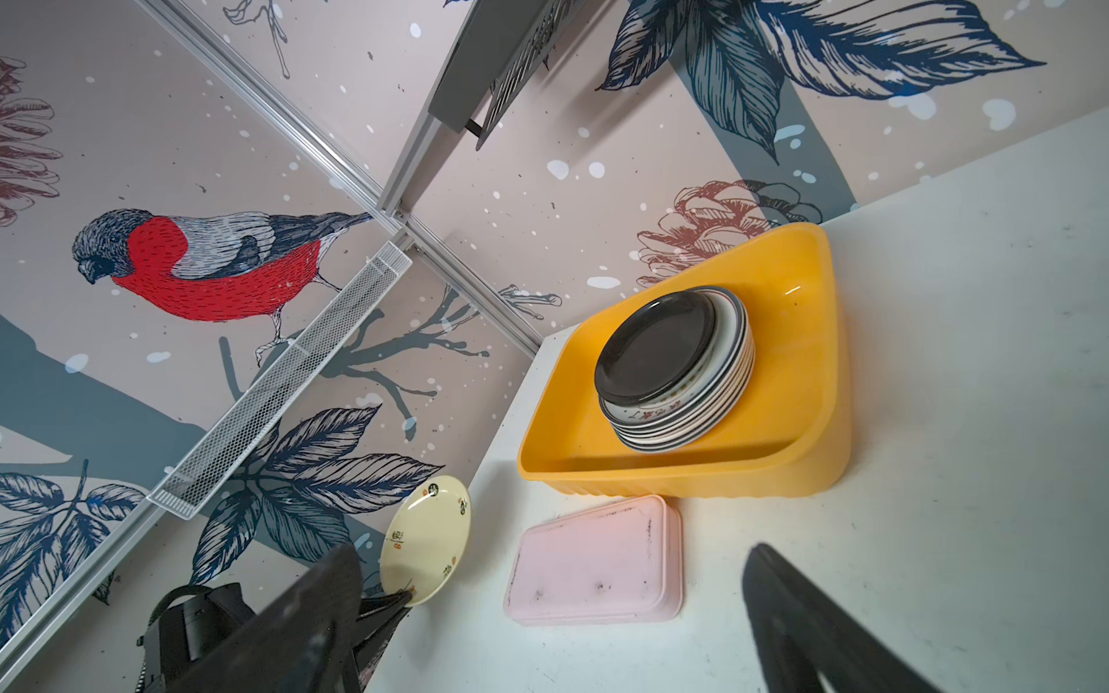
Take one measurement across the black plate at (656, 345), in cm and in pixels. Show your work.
Physical span: about 14.9 cm
Opposite edges: (604, 398), (706, 296)
Span in pixels = sqrt((706 - 604)^2 + (398 - 296)^2) = 144 px
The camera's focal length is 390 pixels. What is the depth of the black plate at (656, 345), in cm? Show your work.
Distance from the camera = focal length * physical span / span in pixels = 390 * 14.9 / 144 = 40.4 cm
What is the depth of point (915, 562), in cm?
22.3
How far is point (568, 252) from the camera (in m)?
0.685
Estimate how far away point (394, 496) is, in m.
0.696
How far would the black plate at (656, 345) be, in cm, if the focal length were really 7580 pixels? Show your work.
Distance from the camera = focal length * physical span / span in pixels = 7580 * 14.9 / 144 = 784.3 cm
